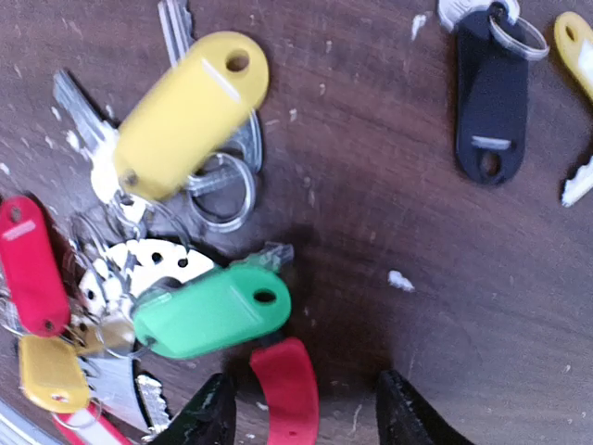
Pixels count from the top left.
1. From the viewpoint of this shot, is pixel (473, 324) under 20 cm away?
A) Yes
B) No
A) Yes
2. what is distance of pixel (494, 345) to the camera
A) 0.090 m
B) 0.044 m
A) 0.090 m
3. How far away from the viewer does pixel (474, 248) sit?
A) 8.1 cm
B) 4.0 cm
A) 8.1 cm
